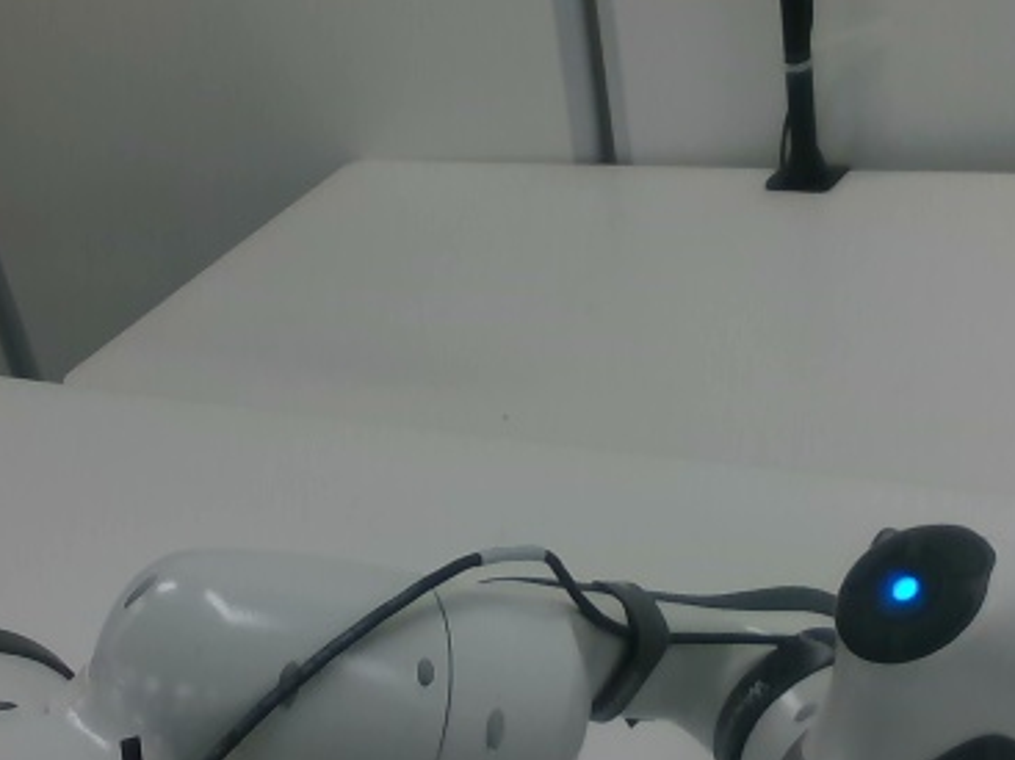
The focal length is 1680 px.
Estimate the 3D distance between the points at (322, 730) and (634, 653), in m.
0.227
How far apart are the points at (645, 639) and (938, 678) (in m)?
0.136
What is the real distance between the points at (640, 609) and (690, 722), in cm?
8.0
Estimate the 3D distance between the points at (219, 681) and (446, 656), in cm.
8.5
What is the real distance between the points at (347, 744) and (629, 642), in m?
0.214
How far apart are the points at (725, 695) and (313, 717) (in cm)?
28.4
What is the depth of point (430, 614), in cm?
61.0
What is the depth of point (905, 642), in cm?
68.9
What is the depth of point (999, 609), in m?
0.682
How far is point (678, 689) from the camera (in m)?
0.793
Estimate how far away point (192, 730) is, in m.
0.565
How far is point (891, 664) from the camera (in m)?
0.691
